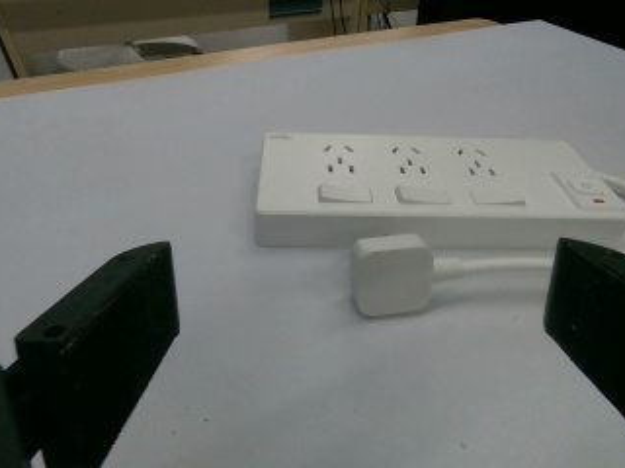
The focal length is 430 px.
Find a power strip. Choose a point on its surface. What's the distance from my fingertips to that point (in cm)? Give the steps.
Where the fingertips would meet: at (350, 262), depth: about 11.4 cm
Power strip: at (471, 192), depth: about 24.2 cm
Forward = object depth - fingertip depth = 24.2 - 11.4 = 12.8 cm
Right of the fingertips: about 8.0 cm
Down from the fingertips: about -3.2 cm
Distance = sqrt(forward^2 + right^2 + down^2) = sqrt(12.8^2 + 8.0^2 + (-3.2)^2) = 15.4 cm
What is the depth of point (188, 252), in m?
0.230
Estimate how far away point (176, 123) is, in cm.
33.3
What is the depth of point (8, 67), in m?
1.139
